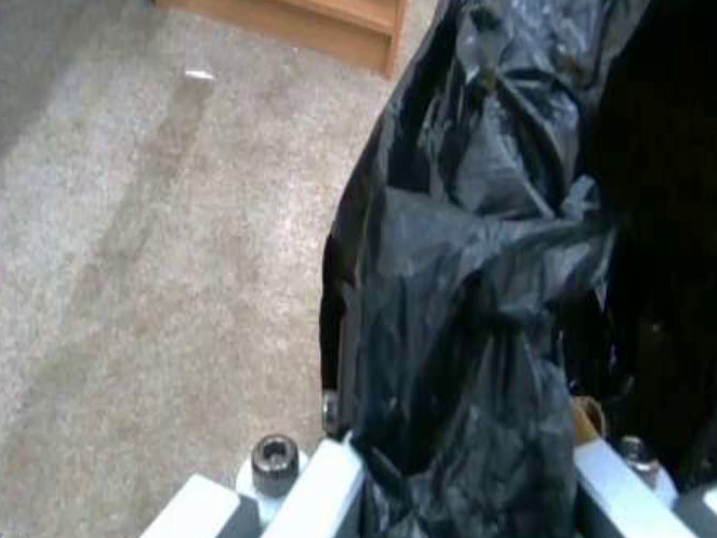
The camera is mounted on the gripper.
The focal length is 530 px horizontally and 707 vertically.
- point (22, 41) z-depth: 75.2 cm
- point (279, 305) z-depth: 59.2 cm
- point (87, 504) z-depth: 44.3 cm
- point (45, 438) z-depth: 46.5 cm
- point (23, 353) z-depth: 50.4 cm
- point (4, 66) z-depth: 71.6 cm
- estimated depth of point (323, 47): 87.2 cm
